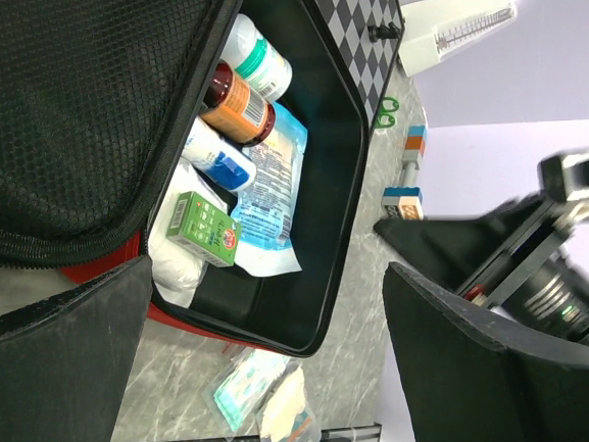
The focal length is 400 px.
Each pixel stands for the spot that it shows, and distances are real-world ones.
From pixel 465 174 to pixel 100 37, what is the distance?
904 mm

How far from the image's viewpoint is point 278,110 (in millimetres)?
401

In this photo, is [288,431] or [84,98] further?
[288,431]

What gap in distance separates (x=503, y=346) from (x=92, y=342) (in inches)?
3.77

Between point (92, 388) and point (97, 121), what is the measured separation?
10.9 cm

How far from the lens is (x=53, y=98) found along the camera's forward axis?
151 mm

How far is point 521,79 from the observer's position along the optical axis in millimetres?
819

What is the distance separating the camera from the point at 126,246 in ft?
0.624

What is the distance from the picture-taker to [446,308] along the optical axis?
97 mm

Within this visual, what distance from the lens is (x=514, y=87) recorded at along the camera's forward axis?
2.757 ft

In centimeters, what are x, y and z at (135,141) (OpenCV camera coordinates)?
(-7.0, -3.5, 17.3)

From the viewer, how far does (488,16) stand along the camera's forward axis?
691 mm

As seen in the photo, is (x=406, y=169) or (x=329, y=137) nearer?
(x=329, y=137)

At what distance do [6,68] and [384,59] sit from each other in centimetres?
59.4

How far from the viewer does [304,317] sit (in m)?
0.369

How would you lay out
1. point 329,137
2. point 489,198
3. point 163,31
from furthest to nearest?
point 489,198 → point 329,137 → point 163,31

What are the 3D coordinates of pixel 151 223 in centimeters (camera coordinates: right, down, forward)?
(-7.1, 0.1, 19.5)

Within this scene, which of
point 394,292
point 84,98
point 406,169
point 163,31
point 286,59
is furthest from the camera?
point 406,169

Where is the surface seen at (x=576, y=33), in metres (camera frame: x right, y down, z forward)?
(0.491, -0.328, 0.705)

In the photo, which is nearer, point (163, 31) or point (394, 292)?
point (394, 292)

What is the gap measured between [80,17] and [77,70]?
23mm

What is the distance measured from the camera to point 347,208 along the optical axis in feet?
1.308

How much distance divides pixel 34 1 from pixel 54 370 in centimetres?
14.3
